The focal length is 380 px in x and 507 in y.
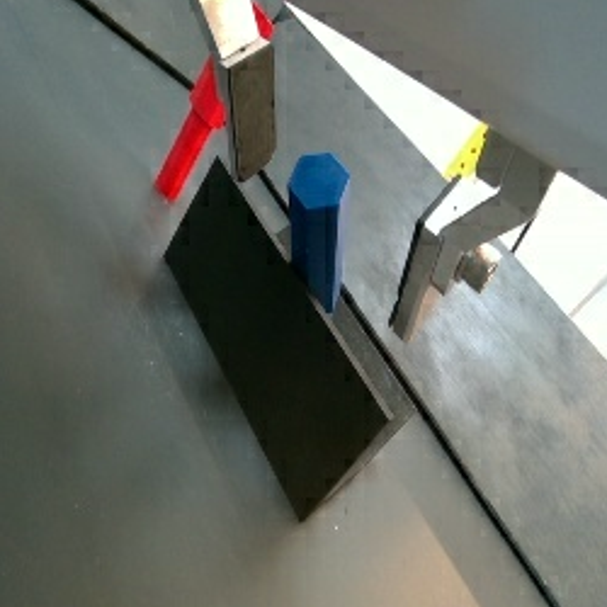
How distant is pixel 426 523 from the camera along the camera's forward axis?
0.749 ft

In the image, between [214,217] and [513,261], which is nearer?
[214,217]

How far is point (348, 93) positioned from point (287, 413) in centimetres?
46.1

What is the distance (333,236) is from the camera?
142 mm

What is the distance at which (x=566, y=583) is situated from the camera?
0.303m

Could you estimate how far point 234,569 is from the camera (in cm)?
11.5

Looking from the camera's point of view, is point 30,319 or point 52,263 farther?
point 52,263

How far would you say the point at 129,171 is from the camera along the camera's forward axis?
22.4 cm

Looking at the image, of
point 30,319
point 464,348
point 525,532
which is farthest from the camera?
point 464,348

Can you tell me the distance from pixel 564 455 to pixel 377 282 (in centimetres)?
20.9

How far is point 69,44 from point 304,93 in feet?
1.038

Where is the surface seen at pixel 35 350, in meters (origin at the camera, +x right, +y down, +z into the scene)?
(-0.079, 0.010, 0.110)

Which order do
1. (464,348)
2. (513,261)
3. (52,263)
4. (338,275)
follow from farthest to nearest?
(513,261)
(464,348)
(338,275)
(52,263)

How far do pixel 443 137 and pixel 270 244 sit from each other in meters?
0.601

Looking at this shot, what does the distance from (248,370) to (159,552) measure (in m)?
0.072

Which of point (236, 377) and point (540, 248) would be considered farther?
point (540, 248)

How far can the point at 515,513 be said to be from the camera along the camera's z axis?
321 millimetres

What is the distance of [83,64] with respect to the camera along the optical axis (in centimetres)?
27.2

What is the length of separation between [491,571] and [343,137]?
39.1 centimetres

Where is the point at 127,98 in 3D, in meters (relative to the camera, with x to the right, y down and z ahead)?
(-0.138, -0.121, 0.295)

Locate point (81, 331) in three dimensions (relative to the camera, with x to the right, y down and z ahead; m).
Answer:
(-0.075, 0.007, 0.127)

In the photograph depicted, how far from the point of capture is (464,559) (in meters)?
0.236

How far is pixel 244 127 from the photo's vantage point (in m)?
0.146
